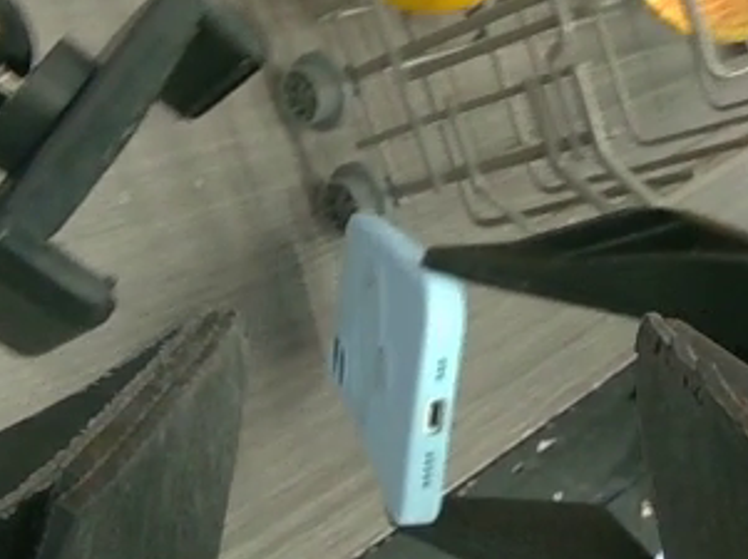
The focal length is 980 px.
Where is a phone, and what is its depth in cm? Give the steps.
Location: (401, 398)
Edges: (382, 498), (409, 239)
Apparent size = √((409 - 382)² + (498 - 239)²) = 260 px
Physical size ≈ 8.0 cm
Depth = focal length · physical size / apparent size = 980 · 8.0 / 260 = 30.2 cm
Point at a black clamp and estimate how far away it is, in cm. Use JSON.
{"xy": [98, 132], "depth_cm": 16.6}
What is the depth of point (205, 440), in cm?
12.2
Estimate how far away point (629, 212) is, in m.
0.312
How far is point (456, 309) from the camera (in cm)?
27.6
